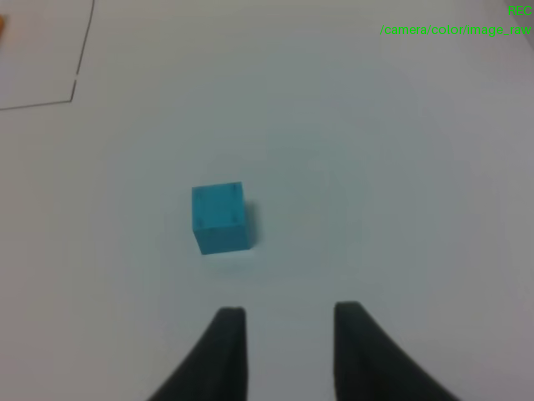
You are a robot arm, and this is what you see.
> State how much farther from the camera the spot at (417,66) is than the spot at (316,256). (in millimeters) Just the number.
111
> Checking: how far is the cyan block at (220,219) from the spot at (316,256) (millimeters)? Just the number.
81
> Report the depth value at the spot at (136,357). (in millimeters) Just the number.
290
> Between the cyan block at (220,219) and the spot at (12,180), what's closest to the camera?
cyan block at (220,219)
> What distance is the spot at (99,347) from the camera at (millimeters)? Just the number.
295
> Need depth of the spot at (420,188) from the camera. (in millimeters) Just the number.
353
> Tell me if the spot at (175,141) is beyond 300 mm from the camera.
Yes.
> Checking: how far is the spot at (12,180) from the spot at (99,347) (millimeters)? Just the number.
180
